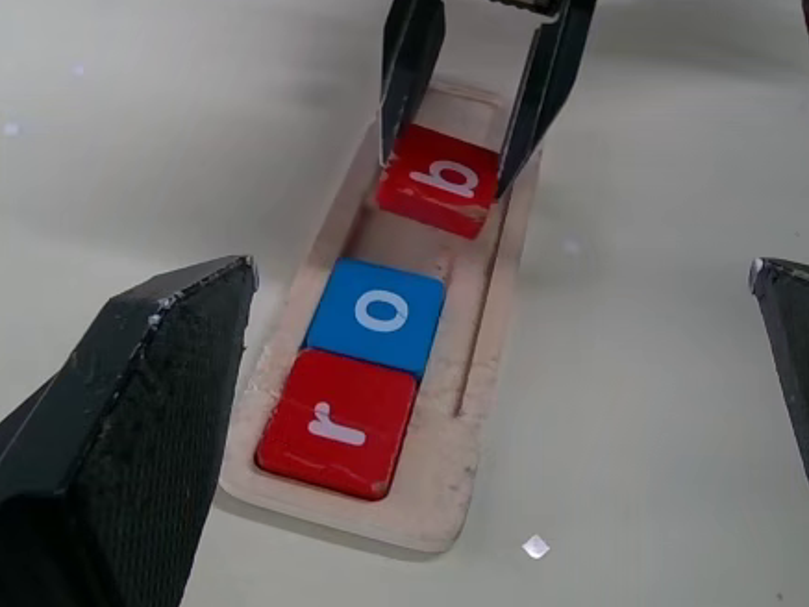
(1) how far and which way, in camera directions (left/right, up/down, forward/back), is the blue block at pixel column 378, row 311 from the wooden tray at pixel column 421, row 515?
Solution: 0.011 m left, 0.040 m up, 0.030 m forward
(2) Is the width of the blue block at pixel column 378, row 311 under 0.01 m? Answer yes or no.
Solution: no
